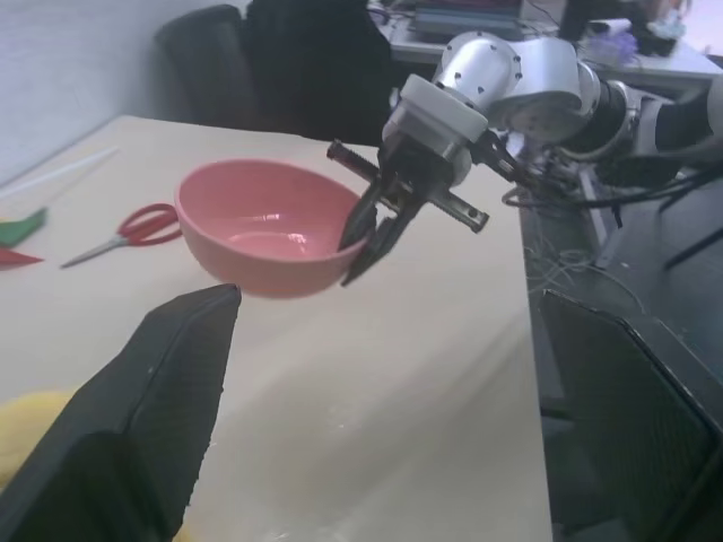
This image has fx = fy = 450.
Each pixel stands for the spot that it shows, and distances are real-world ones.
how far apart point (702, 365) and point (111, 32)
108.5 centimeters

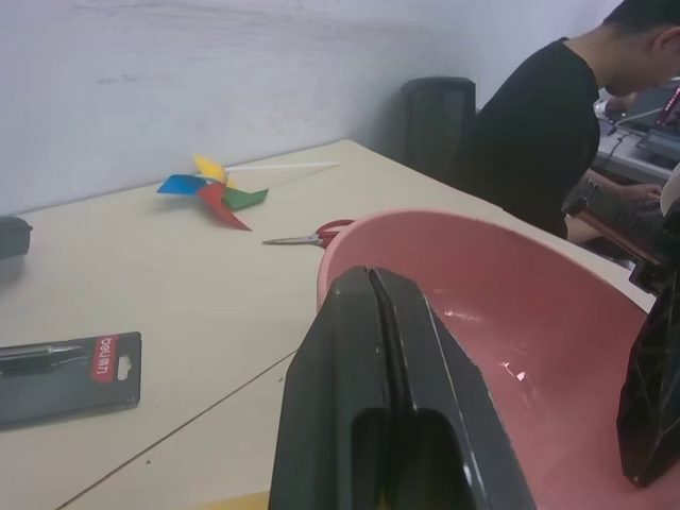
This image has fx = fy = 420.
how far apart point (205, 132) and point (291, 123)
20.2 centimeters

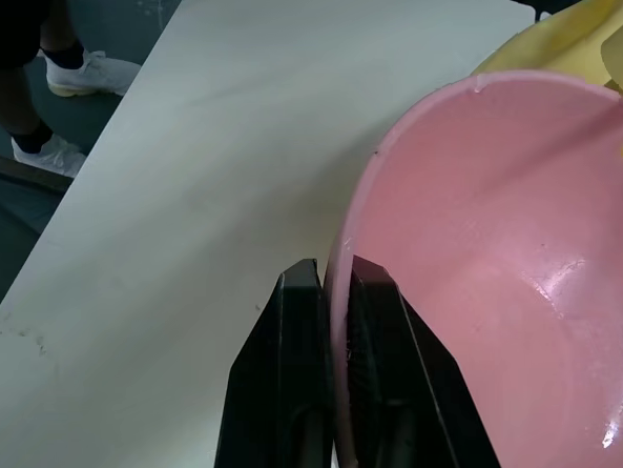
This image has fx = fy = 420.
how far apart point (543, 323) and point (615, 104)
7.9 centimeters

